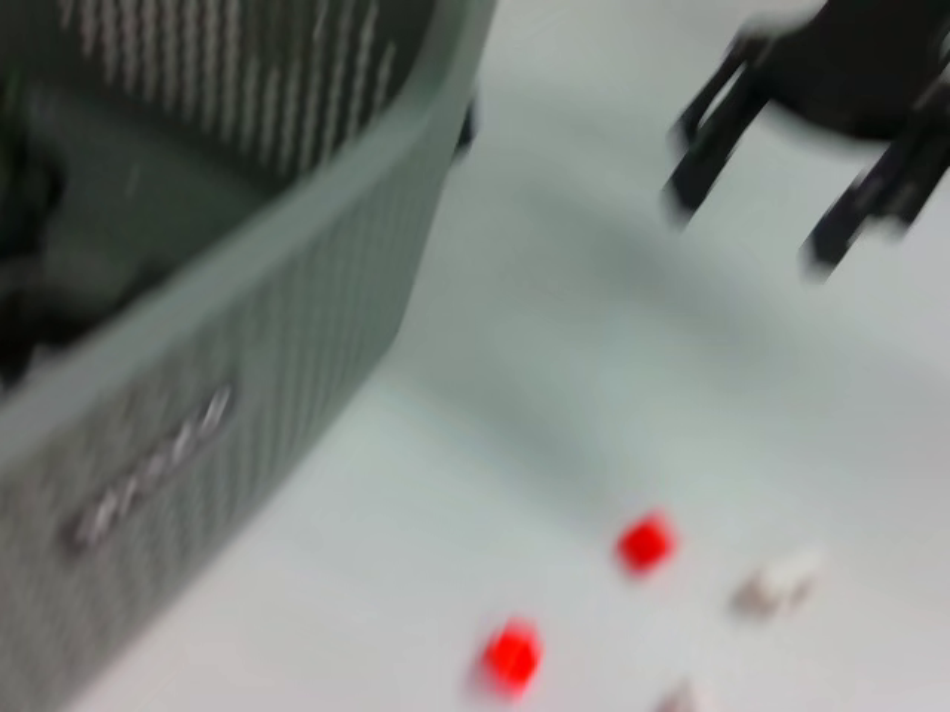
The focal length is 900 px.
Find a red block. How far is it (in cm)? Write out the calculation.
Position in the image: (647, 542)
Opposite edges: (634, 525), (662, 561)
Size in the image = sqrt((662 - 634)^2 + (561 - 525)^2) = 46 px
Actual size ≈ 1.6 cm
Depth = focal length * actual size / size in the image = 900 * 1.6 / 46 = 31.3 cm
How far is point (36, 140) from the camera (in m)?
0.367
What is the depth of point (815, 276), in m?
0.457
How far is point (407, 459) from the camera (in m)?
0.337
